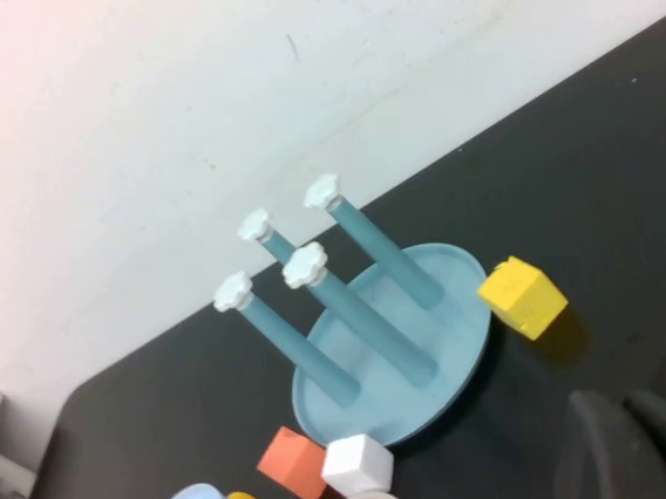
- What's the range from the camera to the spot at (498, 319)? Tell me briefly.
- The camera is 413 millimetres from the spot at (498, 319).
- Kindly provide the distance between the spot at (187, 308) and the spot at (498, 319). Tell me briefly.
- Looks like 395 millimetres.
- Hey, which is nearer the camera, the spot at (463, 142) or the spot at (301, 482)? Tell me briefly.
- The spot at (301, 482).
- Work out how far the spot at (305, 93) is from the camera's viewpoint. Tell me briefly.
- Depth: 548 millimetres.
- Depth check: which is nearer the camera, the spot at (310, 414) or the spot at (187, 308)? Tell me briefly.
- The nearer one is the spot at (310, 414).
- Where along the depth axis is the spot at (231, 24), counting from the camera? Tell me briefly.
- It's about 517 millimetres away.
